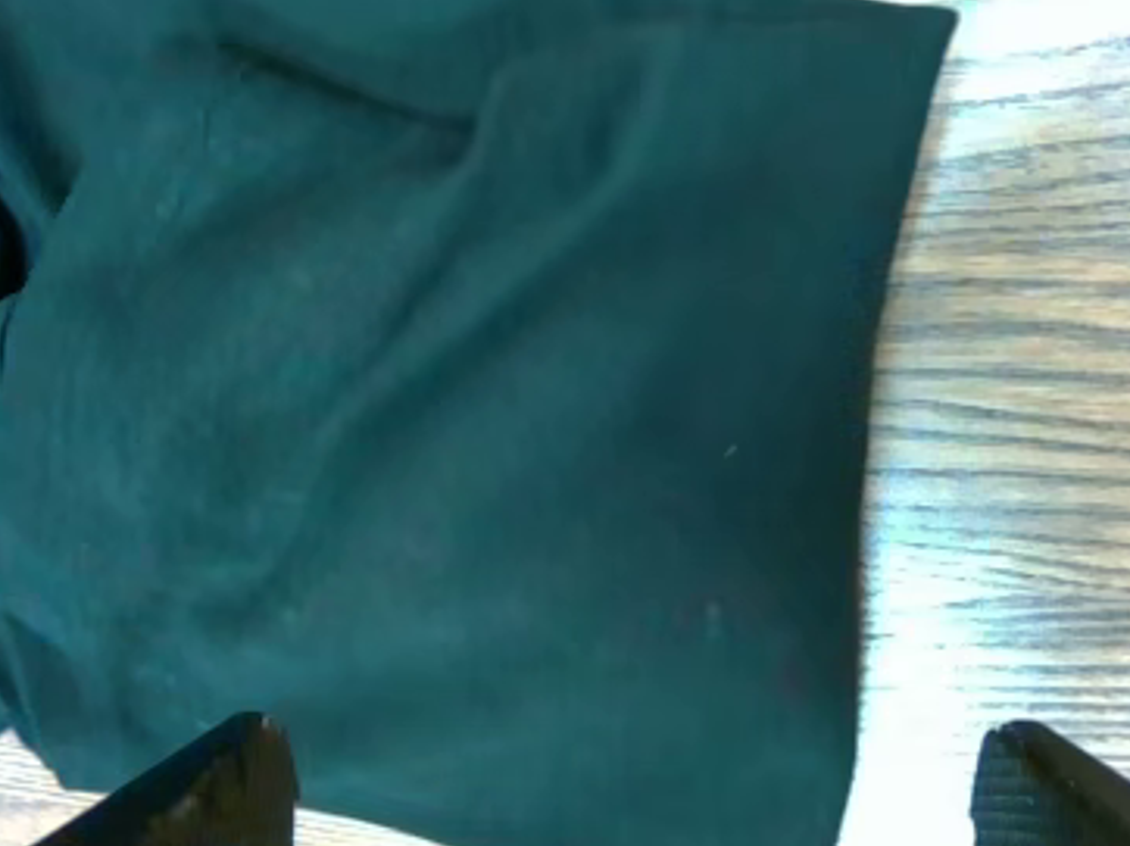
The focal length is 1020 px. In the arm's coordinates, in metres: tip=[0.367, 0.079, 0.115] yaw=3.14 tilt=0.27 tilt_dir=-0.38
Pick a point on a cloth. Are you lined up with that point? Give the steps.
Cloth: at (282, 266)
Going straight down, the gripper lands at: (778, 399)
Gap right in the image ≈ -0.100 m
Gap up in the image ≈ 0.023 m
Image right, in the arm's axes = (cos(yaw), sin(yaw)) = (cos(3.14), sin(3.14)) = (-1.000, 0.002)
Image up, in the arm's axes = (-sin(yaw), cos(yaw)) = (-0.002, -1.000)
Move = gap right × image right + gap up × image up = -0.100 × (-1.000, 0.002) + 0.023 × (-0.002, -1.000) = (0.100, -0.023) m
Goal = tip + move = (0.367, 0.079) + (0.100, -0.023) = (0.467, 0.056) m
Length of the move = √(0.100² + (-0.023)²) = 0.103 m
Lined up (within 0.02 m)? 0.103 ≥ 0.02, so no
